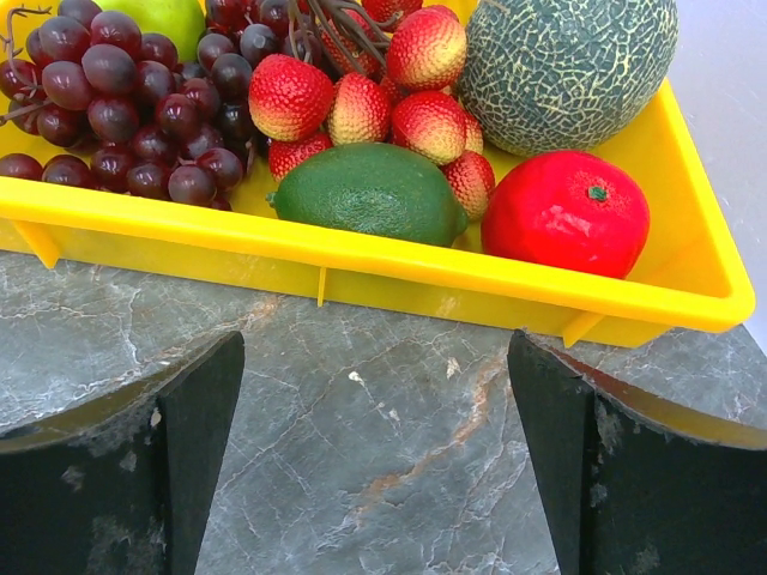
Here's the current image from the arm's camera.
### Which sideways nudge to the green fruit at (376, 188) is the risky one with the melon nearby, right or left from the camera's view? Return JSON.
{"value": "right"}

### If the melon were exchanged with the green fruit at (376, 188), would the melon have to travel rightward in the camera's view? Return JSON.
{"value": "no"}

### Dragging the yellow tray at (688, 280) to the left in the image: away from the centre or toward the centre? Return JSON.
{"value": "toward the centre"}

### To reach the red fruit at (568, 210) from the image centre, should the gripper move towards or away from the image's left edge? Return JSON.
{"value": "away from"}

